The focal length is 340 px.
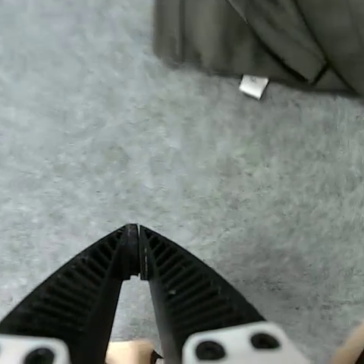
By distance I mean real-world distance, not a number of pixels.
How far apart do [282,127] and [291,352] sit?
0.581 ft

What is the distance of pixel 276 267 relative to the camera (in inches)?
9.70

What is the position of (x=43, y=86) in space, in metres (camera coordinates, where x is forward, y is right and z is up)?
(0.212, -0.088, 0.061)

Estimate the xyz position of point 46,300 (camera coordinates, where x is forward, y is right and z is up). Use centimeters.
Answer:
(8.8, -3.5, -3.1)

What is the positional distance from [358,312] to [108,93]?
0.755ft

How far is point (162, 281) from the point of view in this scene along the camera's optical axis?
0.100 m

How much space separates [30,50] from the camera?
20.8cm

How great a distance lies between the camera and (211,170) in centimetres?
23.1

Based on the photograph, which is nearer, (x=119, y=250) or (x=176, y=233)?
(x=119, y=250)

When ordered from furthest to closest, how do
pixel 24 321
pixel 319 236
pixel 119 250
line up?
pixel 319 236 → pixel 119 250 → pixel 24 321

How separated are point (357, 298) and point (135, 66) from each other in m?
0.220

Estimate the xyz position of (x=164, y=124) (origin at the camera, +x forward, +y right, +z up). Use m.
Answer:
(0.223, -0.012, 0.038)

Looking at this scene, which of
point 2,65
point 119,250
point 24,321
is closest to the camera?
point 24,321

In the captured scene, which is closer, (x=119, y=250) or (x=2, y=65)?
(x=119, y=250)

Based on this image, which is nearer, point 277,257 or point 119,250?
point 119,250

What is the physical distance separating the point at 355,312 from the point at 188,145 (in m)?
0.169

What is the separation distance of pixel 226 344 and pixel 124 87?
0.581ft

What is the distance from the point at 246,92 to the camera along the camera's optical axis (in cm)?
22.3

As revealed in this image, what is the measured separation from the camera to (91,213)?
0.753 ft

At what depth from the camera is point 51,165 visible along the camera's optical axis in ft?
0.727

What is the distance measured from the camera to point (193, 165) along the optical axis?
9.02 inches

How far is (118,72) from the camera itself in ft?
0.705

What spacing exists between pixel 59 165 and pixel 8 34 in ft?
0.284
